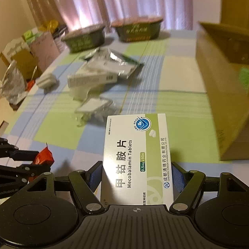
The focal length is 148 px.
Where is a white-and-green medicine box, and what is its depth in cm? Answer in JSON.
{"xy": [137, 158], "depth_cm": 13.3}
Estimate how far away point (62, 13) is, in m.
1.113
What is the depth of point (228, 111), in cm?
18.3
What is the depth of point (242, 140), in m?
0.162
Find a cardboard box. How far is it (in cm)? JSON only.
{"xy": [242, 95], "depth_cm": 13.6}
